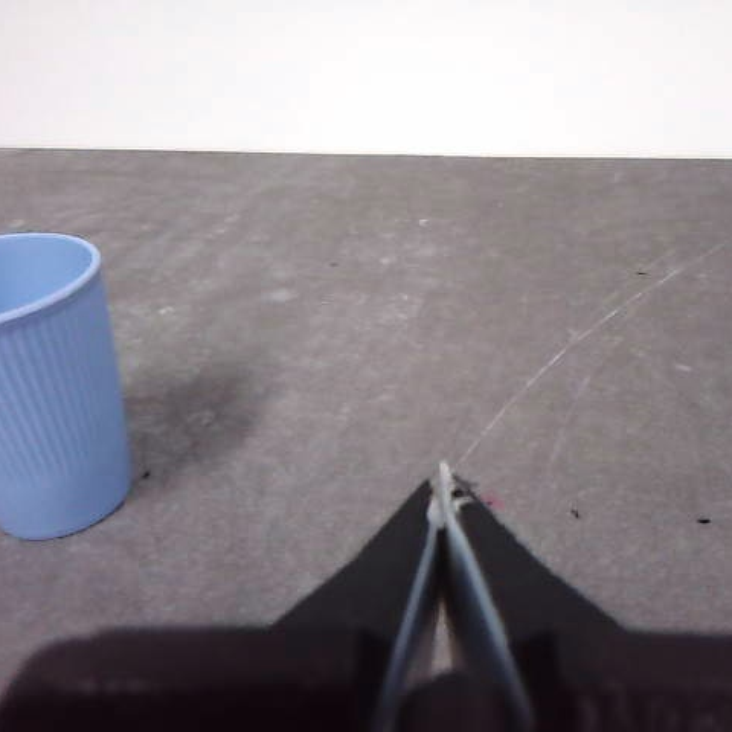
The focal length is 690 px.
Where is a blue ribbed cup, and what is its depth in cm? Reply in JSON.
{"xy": [32, 403], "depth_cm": 24.5}
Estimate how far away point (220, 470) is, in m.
0.32
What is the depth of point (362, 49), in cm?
68.5
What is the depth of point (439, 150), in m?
0.73
